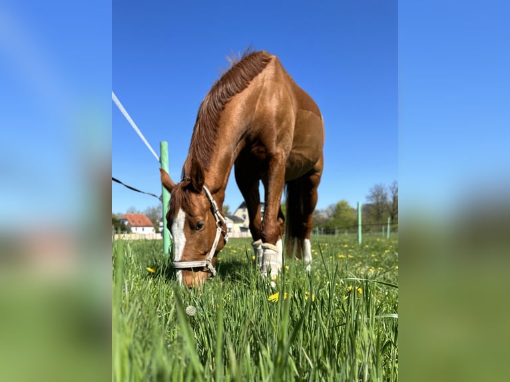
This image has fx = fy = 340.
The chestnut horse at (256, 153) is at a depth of 2.40 meters.
